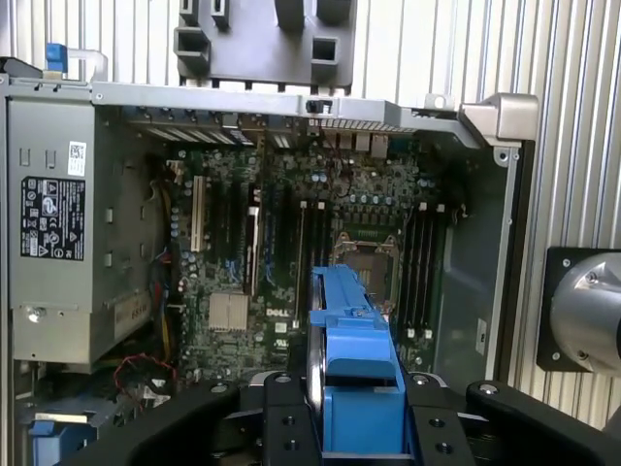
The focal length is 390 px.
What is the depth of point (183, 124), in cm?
33.4
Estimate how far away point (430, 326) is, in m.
0.461
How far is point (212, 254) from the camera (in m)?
0.453
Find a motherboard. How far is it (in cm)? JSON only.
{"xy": [264, 213], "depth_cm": 39.6}
